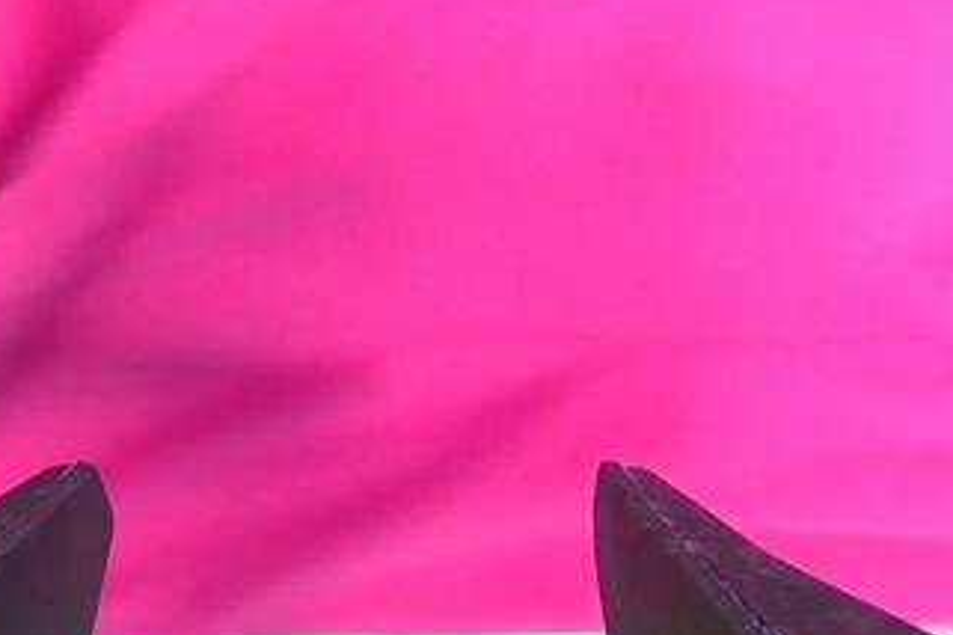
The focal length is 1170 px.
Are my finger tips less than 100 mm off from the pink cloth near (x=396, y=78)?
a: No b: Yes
b
